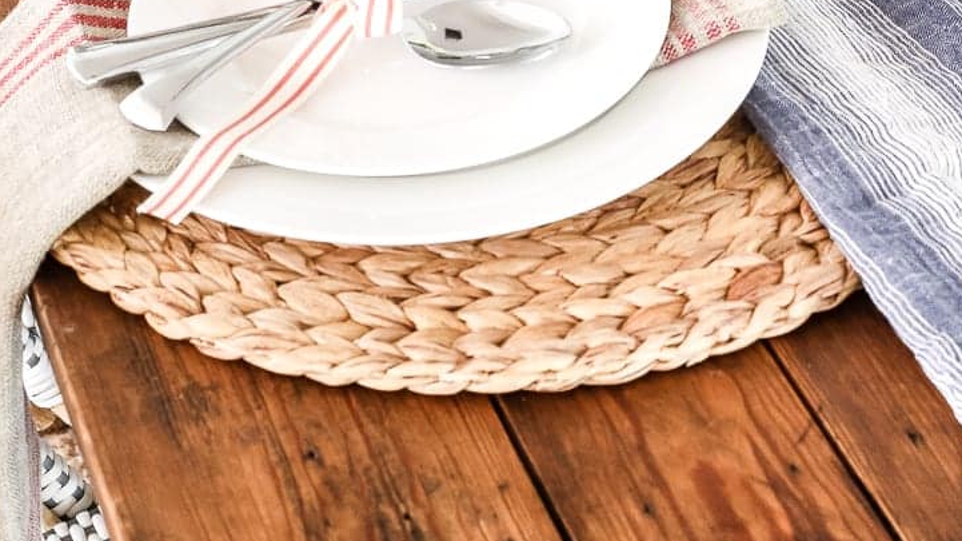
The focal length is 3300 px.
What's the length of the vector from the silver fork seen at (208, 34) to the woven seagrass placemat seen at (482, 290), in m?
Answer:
0.16m
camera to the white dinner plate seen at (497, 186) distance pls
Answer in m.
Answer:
1.30m
